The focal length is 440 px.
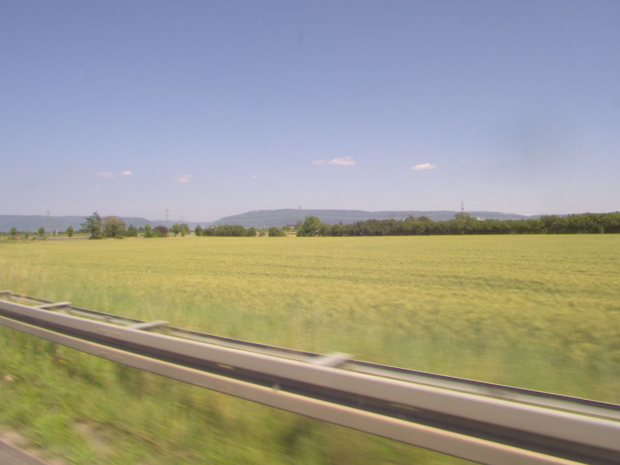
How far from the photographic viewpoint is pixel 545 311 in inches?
395

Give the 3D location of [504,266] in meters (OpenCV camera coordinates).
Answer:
(11.45, 1.92, 24.82)

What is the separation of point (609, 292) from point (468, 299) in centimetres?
665

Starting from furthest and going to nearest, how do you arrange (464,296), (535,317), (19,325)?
(464,296)
(535,317)
(19,325)

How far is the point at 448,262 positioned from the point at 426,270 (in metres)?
6.66

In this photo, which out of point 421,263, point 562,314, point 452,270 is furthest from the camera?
point 421,263

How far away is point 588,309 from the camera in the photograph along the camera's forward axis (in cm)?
1080

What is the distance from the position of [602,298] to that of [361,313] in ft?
28.7

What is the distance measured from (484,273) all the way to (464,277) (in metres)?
1.93

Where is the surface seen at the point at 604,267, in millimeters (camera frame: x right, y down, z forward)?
(16824, 1907, 23754)

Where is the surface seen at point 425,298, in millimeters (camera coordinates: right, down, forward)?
(3425, 1865, 12652)

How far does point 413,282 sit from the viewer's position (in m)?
17.9

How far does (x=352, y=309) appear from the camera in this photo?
1067cm

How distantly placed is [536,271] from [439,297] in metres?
11.4

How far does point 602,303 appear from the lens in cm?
1174

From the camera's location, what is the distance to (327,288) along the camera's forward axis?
49.7 ft

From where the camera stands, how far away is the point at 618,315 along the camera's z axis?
386 inches

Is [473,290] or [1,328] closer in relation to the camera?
[1,328]

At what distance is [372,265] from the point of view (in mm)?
27456

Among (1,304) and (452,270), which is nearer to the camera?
(1,304)

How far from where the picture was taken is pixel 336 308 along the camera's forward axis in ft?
35.7

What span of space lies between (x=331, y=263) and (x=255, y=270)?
6546 mm

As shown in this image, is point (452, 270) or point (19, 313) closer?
point (19, 313)
